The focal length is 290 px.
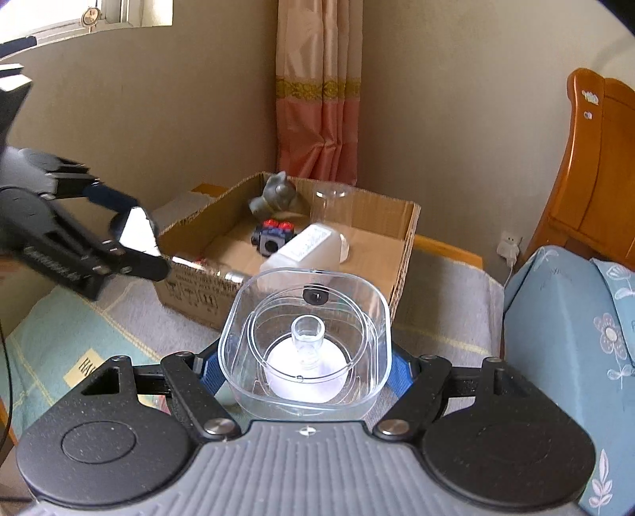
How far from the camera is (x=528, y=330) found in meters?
0.621

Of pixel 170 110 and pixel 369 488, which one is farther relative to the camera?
pixel 170 110

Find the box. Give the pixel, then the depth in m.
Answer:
(191, 286), 0.264 m

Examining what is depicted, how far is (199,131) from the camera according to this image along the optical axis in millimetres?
582

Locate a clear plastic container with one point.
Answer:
[306,318]

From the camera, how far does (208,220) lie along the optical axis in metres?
0.360

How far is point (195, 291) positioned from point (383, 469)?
0.254m

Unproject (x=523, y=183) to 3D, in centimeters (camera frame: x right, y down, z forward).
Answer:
(75.7, -31.0, 80.3)

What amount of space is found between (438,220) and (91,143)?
1.107 meters

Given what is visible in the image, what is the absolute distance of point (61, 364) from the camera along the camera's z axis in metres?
0.232

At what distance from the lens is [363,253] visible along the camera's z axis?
392mm

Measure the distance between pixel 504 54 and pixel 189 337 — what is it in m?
1.114

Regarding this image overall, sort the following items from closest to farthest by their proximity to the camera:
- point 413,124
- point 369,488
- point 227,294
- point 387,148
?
point 369,488 < point 227,294 < point 413,124 < point 387,148

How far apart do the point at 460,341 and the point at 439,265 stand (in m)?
0.135

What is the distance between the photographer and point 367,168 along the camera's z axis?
106.7 centimetres

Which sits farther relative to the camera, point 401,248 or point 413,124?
point 413,124

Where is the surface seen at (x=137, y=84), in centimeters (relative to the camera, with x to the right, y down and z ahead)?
(-30.8, -33.8, 38.7)

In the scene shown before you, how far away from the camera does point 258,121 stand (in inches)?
29.82

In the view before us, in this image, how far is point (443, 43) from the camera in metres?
0.669
